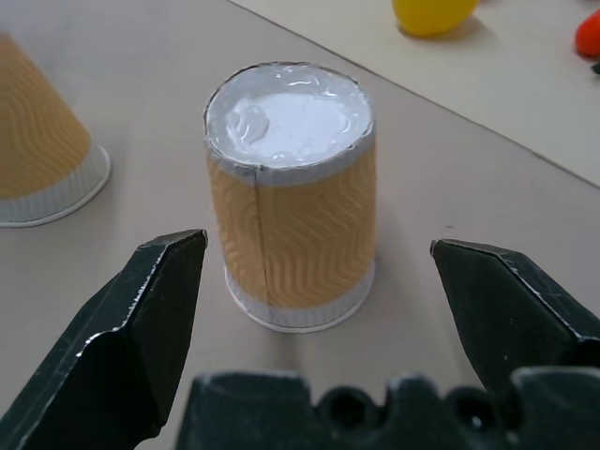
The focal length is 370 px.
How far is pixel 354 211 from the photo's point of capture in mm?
125

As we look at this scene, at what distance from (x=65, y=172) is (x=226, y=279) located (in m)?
0.104

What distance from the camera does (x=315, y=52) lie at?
31.5 centimetres

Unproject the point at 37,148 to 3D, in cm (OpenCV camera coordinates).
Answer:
(-12.5, -3.6, 17.7)

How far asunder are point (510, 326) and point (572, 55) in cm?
32.3

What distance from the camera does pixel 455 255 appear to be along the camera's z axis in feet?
0.302

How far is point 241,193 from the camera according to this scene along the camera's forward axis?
0.113 m

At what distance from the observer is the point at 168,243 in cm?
7.8

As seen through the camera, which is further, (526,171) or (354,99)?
(526,171)

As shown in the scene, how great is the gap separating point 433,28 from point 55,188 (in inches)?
11.54

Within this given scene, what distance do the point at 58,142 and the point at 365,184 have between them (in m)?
0.159

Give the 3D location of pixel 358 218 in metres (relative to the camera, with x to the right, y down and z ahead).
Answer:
(0.022, -0.002, 0.129)

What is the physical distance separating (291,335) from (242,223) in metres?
0.062

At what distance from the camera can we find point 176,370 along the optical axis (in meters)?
0.073

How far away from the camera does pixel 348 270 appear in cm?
14.2

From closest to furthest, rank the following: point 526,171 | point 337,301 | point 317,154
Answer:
point 317,154
point 337,301
point 526,171

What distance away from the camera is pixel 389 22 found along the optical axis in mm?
339

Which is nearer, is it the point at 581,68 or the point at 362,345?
the point at 362,345

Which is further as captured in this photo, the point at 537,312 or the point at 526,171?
the point at 526,171

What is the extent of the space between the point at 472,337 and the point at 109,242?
0.592 ft

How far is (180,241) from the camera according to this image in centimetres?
8.2

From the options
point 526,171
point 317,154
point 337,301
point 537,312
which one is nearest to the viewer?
point 537,312

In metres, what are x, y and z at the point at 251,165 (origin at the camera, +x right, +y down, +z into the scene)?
(-0.013, -0.017, 0.105)
